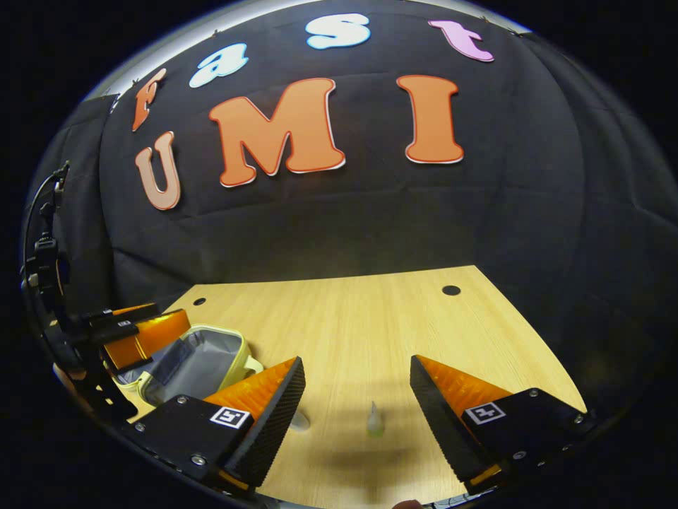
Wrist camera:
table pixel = (356, 318)
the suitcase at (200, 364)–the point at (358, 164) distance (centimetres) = 68
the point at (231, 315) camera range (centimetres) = 61
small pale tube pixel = (375, 421)
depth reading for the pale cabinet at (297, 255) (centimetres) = no pale cabinet in this image
